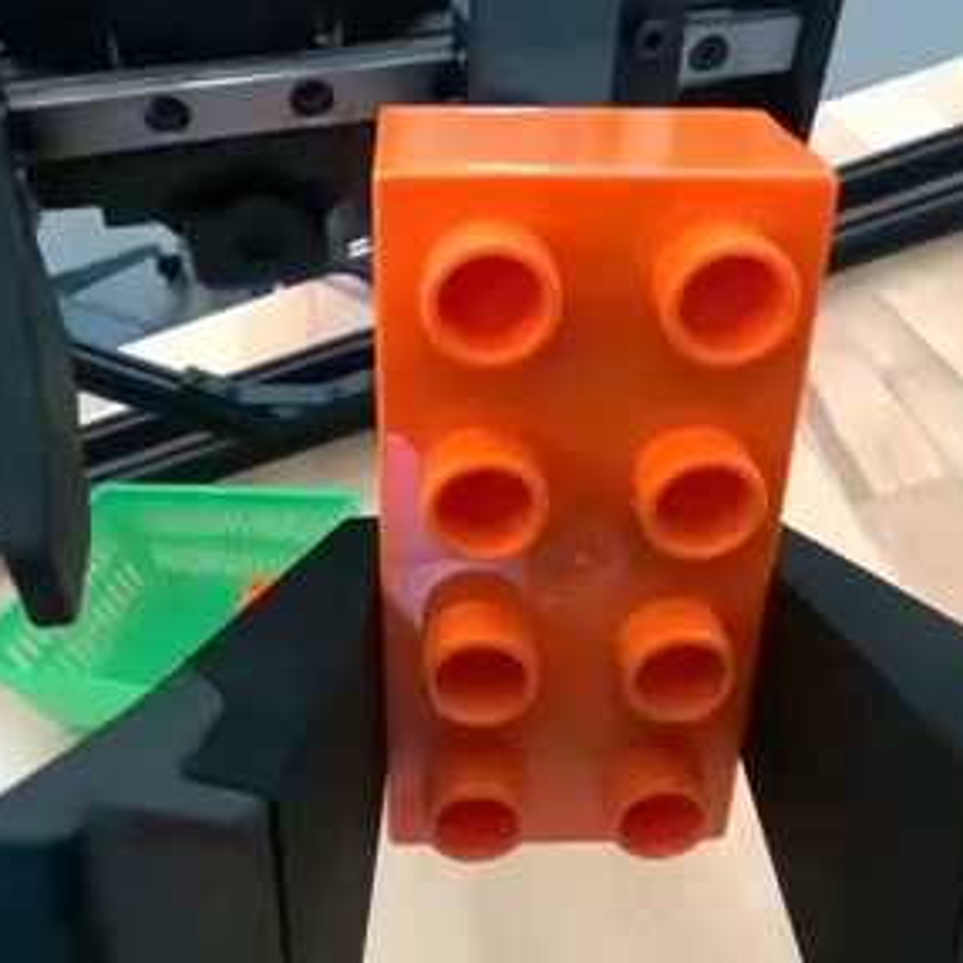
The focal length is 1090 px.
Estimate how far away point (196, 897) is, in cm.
4.7
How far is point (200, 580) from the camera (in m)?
0.528
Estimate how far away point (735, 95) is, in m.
0.192
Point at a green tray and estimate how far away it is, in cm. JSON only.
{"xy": [186, 537], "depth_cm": 51.5}
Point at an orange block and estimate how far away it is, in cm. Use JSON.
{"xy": [597, 237], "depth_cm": 7.4}
